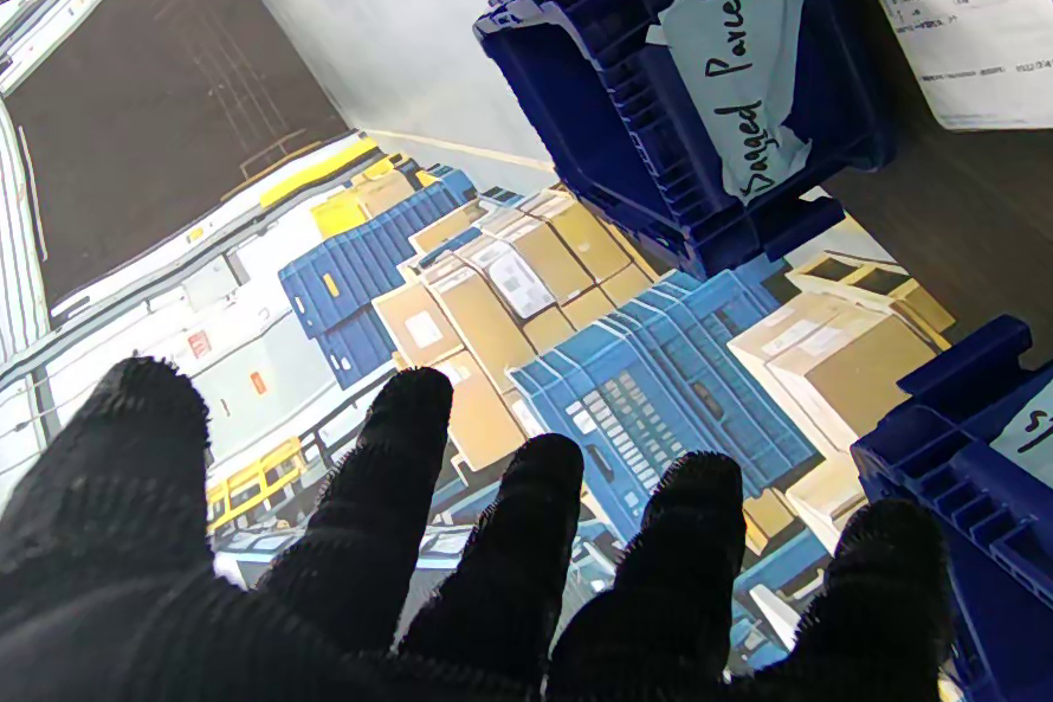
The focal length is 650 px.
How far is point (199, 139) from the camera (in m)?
0.786
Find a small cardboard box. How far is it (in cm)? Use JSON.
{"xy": [425, 336], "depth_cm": 59.8}
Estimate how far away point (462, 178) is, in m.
0.680
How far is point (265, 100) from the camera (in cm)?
78.8
